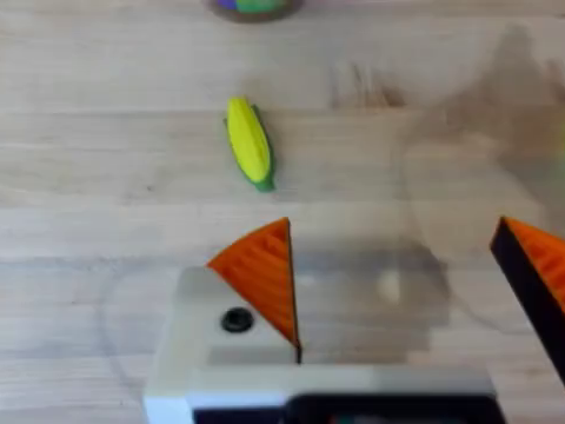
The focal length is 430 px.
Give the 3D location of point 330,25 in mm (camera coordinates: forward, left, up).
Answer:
(430, -48, 187)

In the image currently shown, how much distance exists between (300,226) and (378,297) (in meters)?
0.099

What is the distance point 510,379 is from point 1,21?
60.0 cm

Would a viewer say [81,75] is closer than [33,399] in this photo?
No

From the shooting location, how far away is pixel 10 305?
407 mm

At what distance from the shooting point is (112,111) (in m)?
0.424

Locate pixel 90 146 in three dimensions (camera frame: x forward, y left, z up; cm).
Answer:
(42.1, 18.6, 6.3)

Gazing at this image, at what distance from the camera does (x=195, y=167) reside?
0.416 m

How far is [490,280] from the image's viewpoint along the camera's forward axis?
399 mm

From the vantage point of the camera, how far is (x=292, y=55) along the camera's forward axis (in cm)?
42.7

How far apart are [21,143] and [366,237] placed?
34.5 centimetres

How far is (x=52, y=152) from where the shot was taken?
421mm

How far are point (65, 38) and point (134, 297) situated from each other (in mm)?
265

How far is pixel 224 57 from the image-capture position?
42.8 cm

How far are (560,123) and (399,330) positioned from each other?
258 millimetres

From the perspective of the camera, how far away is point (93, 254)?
1.344 feet

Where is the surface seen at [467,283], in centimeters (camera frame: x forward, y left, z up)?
(40.0, -17.5, -6.7)

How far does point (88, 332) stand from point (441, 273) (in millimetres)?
335

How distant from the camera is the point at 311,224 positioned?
1.341ft
